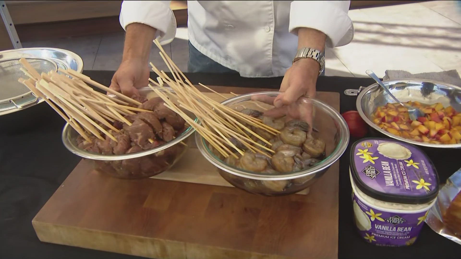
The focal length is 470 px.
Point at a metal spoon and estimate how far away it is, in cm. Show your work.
Location: (410, 109)
Edge pixels: (366, 71), (423, 116)
Size in pixels = √((423 − 366)² + (116 − 71)²) = 73 px
True size ≈ 16.4 cm
Depth = focal length × true size / size in pixels = 470 × 16.4 / 73 = 105.6 cm
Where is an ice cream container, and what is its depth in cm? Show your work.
Location: (391, 190)
Edge pixels: (386, 138), (395, 245)
Size in pixels = √((395 − 386)² + (245 − 138)²) = 107 px
True size ≈ 17.1 cm
Depth = focal length × true size / size in pixels = 470 × 17.1 / 107 = 75.1 cm
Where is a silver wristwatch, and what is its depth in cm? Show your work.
Location: (312, 55)
Edge pixels: (298, 51), (324, 61)
Size in pixels = √((324 − 298)² + (61 − 51)²) = 28 px
True size ≈ 6.0 cm
Depth = focal length × true size / size in pixels = 470 × 6.0 / 28 = 100.7 cm
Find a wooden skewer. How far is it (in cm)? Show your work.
Location: (98, 85)
Edge pixels: (58, 68), (141, 103)
Size in pixels = √((141 − 58)² + (103 − 68)²) = 90 px
True size ≈ 16.9 cm
Depth = focal length × true size / size in pixels = 470 × 16.9 / 90 = 88.3 cm
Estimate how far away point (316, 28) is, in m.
0.982
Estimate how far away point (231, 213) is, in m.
0.840
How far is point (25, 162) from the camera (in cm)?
100.7
